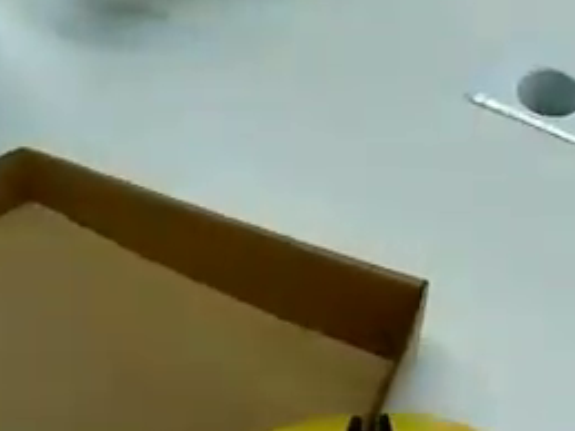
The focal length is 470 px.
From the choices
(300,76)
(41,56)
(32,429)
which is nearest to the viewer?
(32,429)

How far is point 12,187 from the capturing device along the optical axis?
299 mm

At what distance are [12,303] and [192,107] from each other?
18.2 cm

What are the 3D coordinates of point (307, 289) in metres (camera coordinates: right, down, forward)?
(0.007, 0.029, 0.182)

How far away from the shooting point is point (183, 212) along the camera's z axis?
0.675 feet

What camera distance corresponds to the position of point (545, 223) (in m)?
0.195

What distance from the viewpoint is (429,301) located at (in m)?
0.196

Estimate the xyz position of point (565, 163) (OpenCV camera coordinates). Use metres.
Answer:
(0.140, -0.027, 0.207)

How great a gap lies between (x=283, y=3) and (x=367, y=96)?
156 millimetres

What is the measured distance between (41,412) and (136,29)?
38.2 centimetres

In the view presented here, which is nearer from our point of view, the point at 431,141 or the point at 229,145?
the point at 431,141

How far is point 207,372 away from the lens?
0.185 m

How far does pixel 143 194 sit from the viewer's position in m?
0.220

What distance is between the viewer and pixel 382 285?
0.162 meters

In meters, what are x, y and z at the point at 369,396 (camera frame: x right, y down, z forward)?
(0.029, 0.068, 0.164)

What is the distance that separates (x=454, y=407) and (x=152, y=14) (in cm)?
45.5

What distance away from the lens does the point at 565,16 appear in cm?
26.5

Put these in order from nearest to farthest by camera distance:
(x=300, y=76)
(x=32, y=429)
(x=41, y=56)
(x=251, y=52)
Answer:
(x=32, y=429)
(x=300, y=76)
(x=251, y=52)
(x=41, y=56)

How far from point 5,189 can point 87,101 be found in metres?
0.130

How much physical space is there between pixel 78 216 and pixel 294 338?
0.163 metres

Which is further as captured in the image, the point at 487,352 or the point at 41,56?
the point at 41,56

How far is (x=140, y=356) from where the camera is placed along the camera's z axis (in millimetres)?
196
